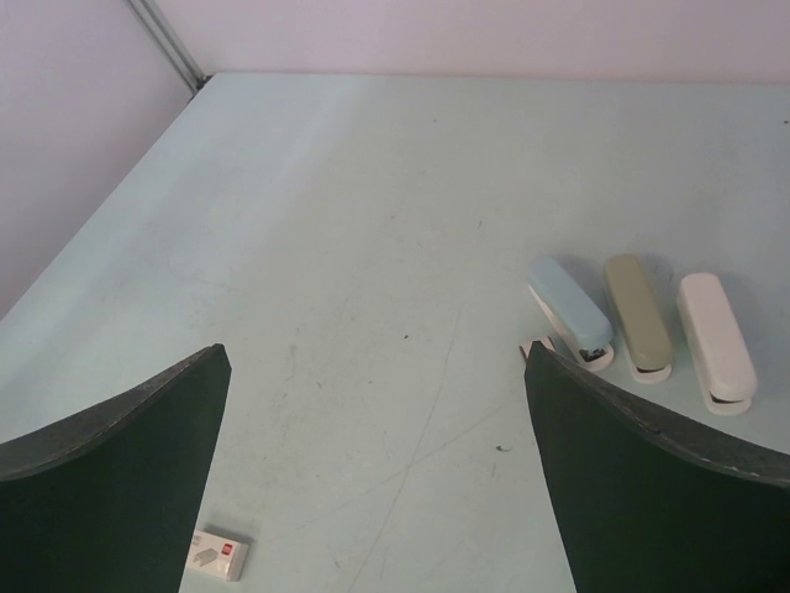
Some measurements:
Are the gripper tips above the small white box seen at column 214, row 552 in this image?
Yes.
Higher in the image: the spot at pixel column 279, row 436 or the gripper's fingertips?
In the image, the gripper's fingertips appear higher than the spot at pixel column 279, row 436.
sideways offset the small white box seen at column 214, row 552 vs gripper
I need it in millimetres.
The lateral move that lines the hand up with the small white box seen at column 214, row 552 is 139 mm left.
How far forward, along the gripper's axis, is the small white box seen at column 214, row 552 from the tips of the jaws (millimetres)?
Measured along the approach axis, the fingertips are short of the small white box seen at column 214, row 552 by 31 mm.
